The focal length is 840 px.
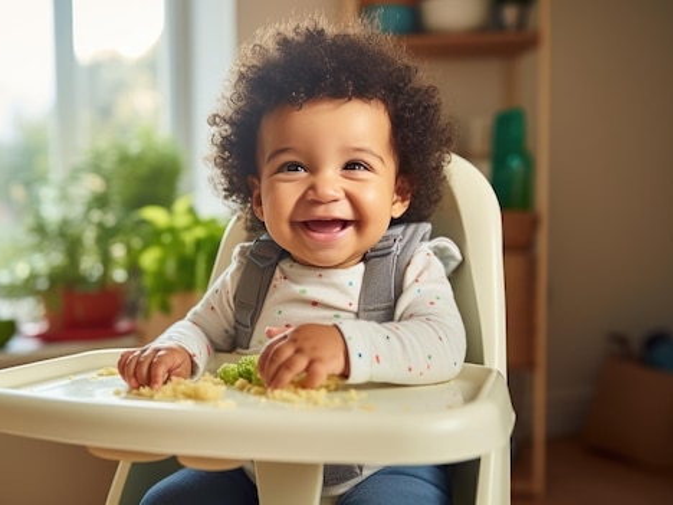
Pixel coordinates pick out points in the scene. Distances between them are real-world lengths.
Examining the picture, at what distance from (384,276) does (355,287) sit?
4 cm

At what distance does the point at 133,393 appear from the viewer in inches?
30.4

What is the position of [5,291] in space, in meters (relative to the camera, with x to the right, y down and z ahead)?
(-0.80, 0.09, 1.99)

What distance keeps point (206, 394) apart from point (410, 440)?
21cm

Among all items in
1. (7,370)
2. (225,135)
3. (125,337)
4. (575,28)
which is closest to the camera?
(7,370)

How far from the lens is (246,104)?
0.99 metres

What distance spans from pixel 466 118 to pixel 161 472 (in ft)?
5.53

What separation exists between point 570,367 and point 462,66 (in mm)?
1023

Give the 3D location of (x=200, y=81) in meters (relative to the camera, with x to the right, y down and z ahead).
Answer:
(-0.38, -0.48, 2.36)

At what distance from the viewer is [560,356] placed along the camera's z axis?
2.70 m

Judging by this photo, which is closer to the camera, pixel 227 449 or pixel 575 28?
pixel 227 449

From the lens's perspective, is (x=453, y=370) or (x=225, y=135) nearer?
(x=453, y=370)

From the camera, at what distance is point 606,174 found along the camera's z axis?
8.83ft

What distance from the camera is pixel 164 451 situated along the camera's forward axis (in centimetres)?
62

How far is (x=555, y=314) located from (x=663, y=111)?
0.75m

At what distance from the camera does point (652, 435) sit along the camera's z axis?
7.73 feet

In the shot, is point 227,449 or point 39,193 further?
point 39,193

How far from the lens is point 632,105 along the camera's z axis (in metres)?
2.71

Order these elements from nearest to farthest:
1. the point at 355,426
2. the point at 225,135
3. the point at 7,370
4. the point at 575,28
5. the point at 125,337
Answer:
the point at 355,426 → the point at 7,370 → the point at 225,135 → the point at 125,337 → the point at 575,28

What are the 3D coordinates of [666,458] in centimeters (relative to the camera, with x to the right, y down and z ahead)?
(91, 57, 234)

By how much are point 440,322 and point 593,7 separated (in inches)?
81.0

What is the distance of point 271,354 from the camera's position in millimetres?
754

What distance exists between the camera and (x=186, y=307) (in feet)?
5.93
